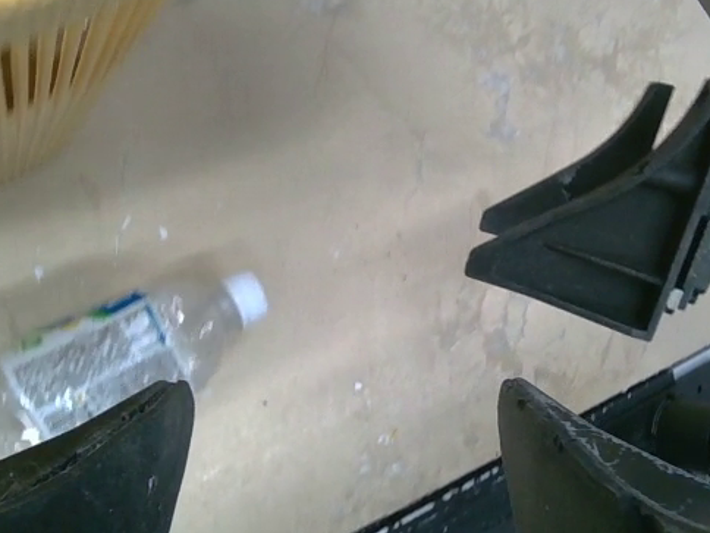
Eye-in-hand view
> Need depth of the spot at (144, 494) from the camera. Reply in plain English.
11.7 centimetres, roughly.
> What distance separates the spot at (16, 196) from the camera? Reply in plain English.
The spot at (16, 196) sits about 35.0 centimetres away.
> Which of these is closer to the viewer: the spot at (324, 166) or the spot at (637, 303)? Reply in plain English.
The spot at (637, 303), it seems.
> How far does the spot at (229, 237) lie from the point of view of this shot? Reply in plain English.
40.1 centimetres from the camera.
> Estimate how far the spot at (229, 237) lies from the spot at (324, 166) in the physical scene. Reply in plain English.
approx 8.2 centimetres
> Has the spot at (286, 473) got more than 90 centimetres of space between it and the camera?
No.
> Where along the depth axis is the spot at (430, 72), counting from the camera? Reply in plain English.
Somewhere near 47.0 centimetres.
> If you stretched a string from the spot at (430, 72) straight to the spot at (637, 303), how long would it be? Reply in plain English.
Roughly 27.8 centimetres in a straight line.
